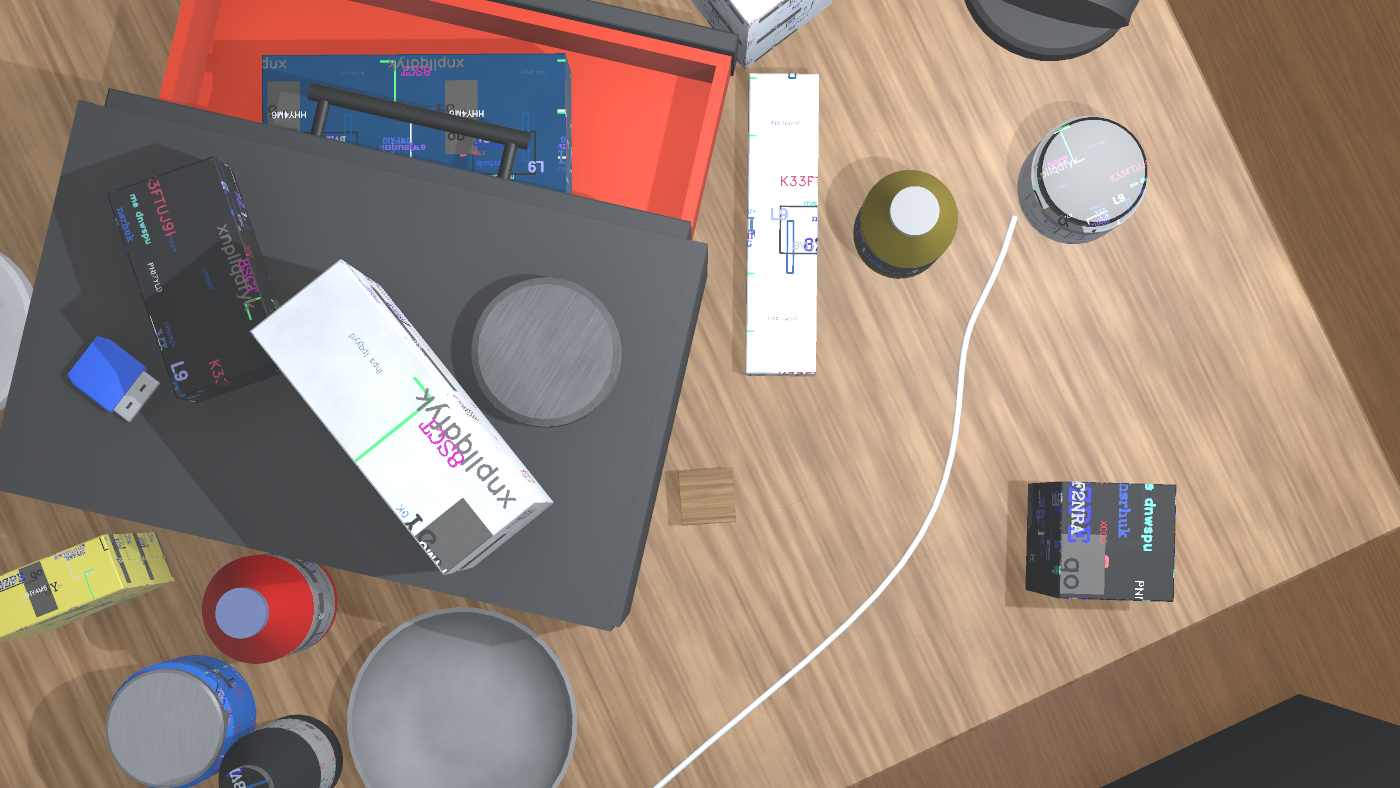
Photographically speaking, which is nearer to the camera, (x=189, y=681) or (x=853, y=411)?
(x=189, y=681)

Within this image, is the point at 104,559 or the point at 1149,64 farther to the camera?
the point at 1149,64

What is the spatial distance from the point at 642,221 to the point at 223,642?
0.37m

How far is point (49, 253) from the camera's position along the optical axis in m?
1.77

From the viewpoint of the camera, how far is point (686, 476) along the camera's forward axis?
6.466 ft

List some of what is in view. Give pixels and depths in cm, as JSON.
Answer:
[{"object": "plug", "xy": [113, 378], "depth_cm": 175.4}, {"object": "cube", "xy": [707, 496], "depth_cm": 197.0}]

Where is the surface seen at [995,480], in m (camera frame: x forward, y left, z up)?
(2.006, -0.195, -0.057)

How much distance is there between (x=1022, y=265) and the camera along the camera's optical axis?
2011 mm

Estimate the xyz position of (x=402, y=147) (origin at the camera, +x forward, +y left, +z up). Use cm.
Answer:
(191.5, 18.7, 15.5)

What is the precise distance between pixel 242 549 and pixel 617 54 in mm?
408

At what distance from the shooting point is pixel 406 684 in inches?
78.54

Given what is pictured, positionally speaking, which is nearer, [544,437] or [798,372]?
[544,437]

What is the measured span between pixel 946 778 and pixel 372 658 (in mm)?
1016

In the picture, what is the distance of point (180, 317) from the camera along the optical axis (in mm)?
1694

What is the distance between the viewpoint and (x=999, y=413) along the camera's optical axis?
2007 mm

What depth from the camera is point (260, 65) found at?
78.94 inches

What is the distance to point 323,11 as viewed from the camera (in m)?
2.01

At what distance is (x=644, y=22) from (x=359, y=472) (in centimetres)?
35.0
